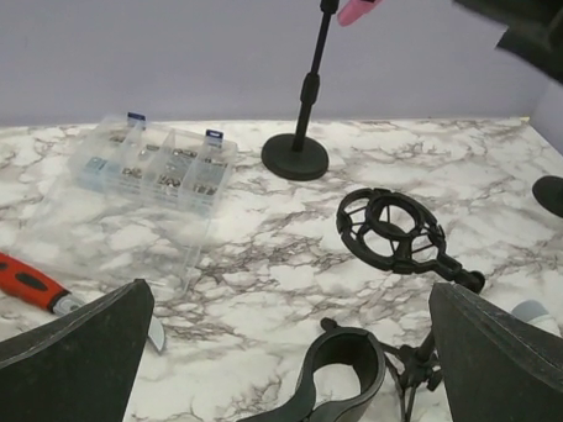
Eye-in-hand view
Seen from the camera, which is farther off, pixel column 464, row 209 or pixel column 514, row 100? Reply in plain English. Of pixel column 464, row 209 and pixel column 514, row 100, the one sitting further away is pixel column 514, row 100.
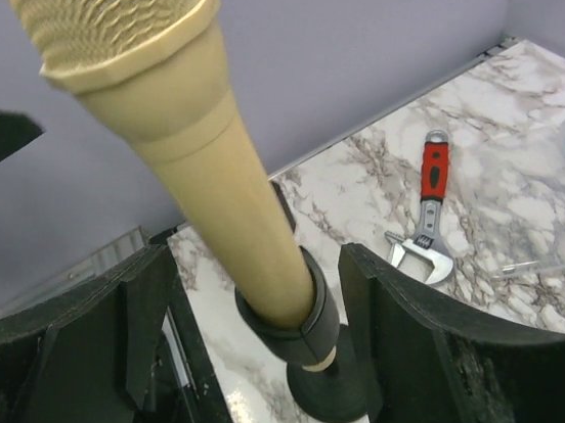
Seen from the camera, which is farther off, pixel column 480, row 296 or pixel column 67, row 377? Reply in plain English. Of pixel column 480, row 296 and pixel column 67, row 377, the one sitting further away is pixel column 480, row 296.
